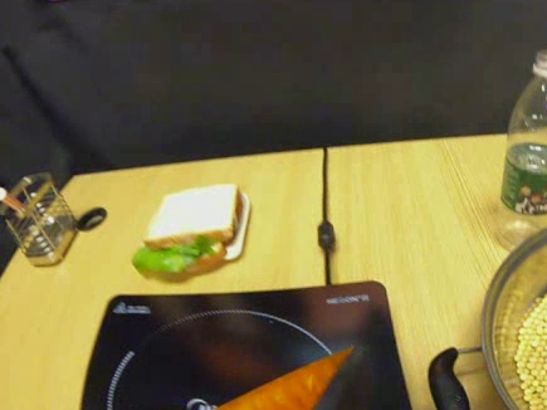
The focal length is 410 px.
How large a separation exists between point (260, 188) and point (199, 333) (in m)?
0.29

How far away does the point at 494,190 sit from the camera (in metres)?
0.44

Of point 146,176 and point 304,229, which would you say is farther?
point 146,176

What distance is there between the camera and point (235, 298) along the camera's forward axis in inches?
13.44

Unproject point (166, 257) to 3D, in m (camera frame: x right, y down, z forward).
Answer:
(-0.122, 0.064, 0.435)

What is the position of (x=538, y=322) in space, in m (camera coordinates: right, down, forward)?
(0.200, 0.115, 0.258)

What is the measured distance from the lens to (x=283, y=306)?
0.32 m

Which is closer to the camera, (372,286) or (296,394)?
(296,394)

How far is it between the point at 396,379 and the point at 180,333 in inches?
6.98

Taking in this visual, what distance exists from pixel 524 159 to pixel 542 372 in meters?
0.21

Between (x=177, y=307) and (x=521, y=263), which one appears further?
(x=177, y=307)

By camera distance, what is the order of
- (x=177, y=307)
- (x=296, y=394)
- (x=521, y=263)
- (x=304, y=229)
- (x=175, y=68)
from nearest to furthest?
(x=296, y=394) → (x=521, y=263) → (x=177, y=307) → (x=304, y=229) → (x=175, y=68)

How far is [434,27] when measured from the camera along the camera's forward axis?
0.47 meters

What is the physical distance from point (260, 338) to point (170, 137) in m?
0.54

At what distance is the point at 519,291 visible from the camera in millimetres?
260

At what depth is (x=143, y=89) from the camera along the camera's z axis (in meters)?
0.67

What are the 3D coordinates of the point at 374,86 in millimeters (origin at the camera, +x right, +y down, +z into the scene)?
(144, -204, 571)

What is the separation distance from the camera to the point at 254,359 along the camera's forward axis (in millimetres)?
285

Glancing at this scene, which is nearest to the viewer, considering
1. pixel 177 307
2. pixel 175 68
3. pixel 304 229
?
pixel 177 307

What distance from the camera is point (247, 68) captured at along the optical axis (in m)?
0.61

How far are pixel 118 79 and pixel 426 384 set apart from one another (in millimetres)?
691

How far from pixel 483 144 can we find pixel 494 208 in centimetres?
17.0

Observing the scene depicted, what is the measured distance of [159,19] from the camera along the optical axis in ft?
1.90
